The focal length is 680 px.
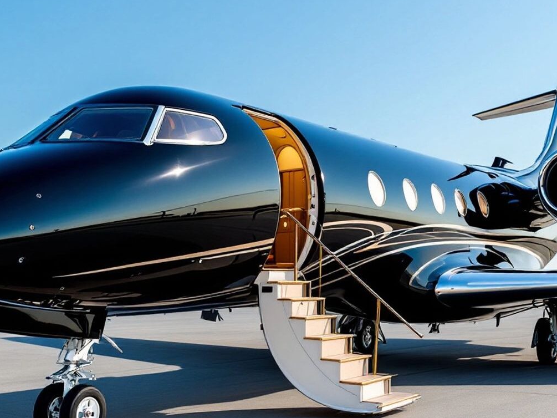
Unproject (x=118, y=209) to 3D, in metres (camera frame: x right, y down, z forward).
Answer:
(-1.39, 0.01, 5.91)

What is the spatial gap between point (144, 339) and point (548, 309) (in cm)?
1077

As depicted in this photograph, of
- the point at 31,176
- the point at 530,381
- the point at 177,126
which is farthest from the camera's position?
the point at 530,381

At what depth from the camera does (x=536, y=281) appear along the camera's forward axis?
10484 mm

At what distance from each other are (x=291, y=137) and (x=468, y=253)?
194 inches

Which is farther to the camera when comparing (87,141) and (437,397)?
(437,397)

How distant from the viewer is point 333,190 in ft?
29.2

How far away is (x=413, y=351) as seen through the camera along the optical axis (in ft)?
53.3

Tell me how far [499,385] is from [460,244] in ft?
9.32

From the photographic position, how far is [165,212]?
247 inches

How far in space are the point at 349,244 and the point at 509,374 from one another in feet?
13.6

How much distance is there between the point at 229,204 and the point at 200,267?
27.8 inches

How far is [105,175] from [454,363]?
31.2ft

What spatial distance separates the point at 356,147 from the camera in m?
9.94

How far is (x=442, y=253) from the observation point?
11421 millimetres

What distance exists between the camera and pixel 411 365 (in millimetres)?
13092

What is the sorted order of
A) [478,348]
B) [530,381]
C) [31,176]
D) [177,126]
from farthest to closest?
[478,348] > [530,381] > [177,126] > [31,176]

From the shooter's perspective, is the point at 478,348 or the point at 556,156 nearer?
the point at 556,156

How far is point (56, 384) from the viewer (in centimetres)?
645

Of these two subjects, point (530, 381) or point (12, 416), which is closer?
point (12, 416)

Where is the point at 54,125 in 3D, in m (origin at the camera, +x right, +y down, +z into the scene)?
(-2.24, -0.83, 6.77)

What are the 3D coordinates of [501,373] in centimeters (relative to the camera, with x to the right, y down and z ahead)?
(368, 272, 1140)

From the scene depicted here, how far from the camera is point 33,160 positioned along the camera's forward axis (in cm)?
594
